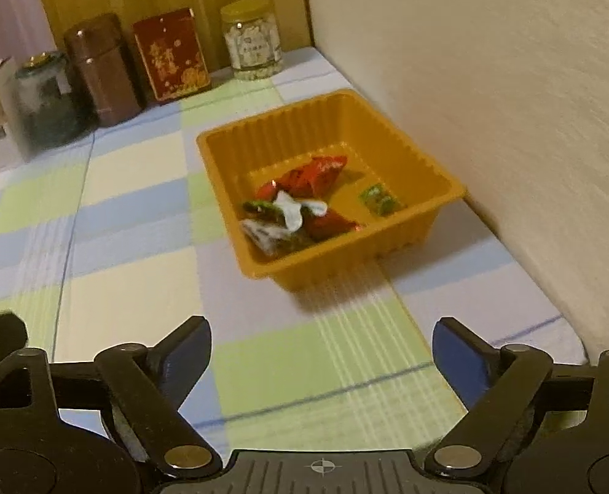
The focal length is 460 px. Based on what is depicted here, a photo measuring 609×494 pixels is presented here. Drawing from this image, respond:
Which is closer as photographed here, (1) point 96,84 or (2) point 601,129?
(2) point 601,129

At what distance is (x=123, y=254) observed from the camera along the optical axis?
52.0 cm

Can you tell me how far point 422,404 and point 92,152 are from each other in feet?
2.18

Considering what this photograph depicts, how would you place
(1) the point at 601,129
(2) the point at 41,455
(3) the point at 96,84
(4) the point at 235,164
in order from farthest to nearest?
1. (3) the point at 96,84
2. (4) the point at 235,164
3. (1) the point at 601,129
4. (2) the point at 41,455

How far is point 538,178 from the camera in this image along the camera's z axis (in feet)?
1.14

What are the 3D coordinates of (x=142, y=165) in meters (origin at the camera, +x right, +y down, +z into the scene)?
(-0.246, -0.121, 0.661)

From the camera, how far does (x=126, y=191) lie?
0.62 metres

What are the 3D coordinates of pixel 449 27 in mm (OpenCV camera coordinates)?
(140, -213, 396)

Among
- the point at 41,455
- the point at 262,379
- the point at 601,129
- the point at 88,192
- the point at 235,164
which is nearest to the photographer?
the point at 41,455

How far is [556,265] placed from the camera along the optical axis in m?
0.36

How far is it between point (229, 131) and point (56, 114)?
413 mm

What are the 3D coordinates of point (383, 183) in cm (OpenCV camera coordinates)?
(9.2, -7.3, 53.0)

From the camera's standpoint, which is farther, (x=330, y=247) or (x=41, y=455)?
(x=330, y=247)

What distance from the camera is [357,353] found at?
1.230ft

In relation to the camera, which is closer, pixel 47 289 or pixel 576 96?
pixel 576 96

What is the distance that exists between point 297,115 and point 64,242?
354mm

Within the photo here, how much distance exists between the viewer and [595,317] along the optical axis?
318 mm

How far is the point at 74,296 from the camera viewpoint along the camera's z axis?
48.1 centimetres

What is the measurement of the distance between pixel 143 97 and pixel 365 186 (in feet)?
1.69

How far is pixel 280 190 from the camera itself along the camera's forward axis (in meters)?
0.53

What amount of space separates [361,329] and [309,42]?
705 millimetres

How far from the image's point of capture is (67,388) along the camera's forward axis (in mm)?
82

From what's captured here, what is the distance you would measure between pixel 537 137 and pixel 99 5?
78.5cm
